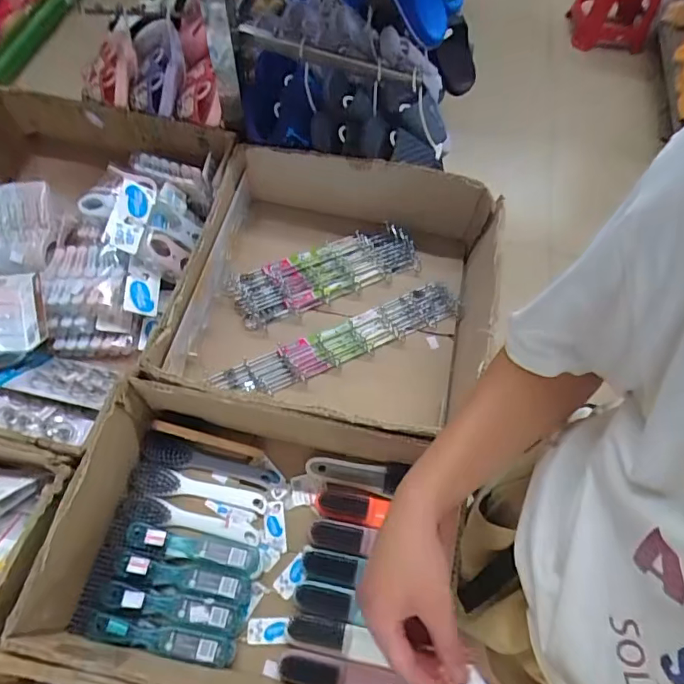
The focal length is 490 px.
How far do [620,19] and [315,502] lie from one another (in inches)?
96.06

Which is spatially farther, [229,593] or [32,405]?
[32,405]

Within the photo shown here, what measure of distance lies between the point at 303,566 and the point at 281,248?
0.552 m

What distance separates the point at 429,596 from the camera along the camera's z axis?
396 mm

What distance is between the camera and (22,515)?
618 millimetres

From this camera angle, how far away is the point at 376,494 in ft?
2.229

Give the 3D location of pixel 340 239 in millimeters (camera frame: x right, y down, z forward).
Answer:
(-3, -185, 883)

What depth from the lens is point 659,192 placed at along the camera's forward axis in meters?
0.247

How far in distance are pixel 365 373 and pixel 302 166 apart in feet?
1.201

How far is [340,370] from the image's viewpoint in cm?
76.9

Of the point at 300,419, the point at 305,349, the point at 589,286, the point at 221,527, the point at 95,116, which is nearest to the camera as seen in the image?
the point at 589,286

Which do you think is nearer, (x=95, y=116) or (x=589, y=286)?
(x=589, y=286)

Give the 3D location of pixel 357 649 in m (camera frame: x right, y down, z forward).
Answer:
(0.019, 0.374, 0.594)

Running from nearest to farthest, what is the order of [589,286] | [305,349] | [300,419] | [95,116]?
[589,286] < [300,419] < [305,349] < [95,116]

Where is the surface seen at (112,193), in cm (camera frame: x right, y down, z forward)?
(-38.9, -25.1, 82.8)

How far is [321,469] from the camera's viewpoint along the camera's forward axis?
706 mm

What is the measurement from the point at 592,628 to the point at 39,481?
0.630 meters

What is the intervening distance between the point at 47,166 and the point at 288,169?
0.485 meters

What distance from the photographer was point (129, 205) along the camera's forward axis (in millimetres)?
776

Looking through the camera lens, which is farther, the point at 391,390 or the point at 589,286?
the point at 391,390

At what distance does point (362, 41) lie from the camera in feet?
3.522

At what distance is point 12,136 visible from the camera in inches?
35.46

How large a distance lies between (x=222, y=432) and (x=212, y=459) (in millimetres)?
40
